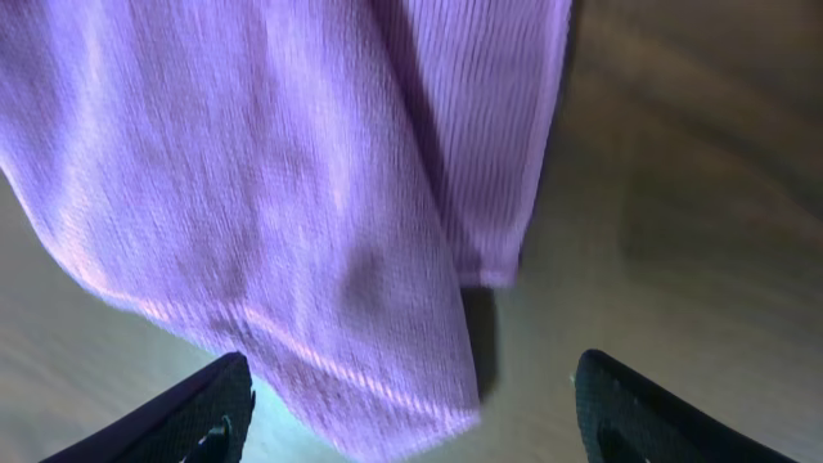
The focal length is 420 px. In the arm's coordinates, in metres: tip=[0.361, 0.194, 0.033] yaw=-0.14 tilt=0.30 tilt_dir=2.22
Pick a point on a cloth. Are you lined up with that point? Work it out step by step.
Cloth: pixel (273, 153)
Going straight down, the gripper lands at: (431, 321)
Gap right in the image ~ -0.052 m
Gap up in the image ~ 0.050 m
Image right, in the arm's axes = (cos(yaw), sin(yaw)) = (cos(-0.14), sin(-0.14)) = (0.990, -0.140)
Image up, in the arm's axes = (-sin(yaw), cos(yaw)) = (0.140, 0.990)
Move = gap right * image right + gap up * image up = -0.052 * (0.990, -0.140) + 0.050 * (0.140, 0.990) = (-0.044, 0.057) m
Goal = tip + move = (0.361, 0.194) + (-0.044, 0.057) = (0.317, 0.251) m
Distance to move = sqrt((-0.044)**2 + 0.057**2) = 0.072 m
Lined up (within 0.02 m)? 0.072 >= 0.02, so no
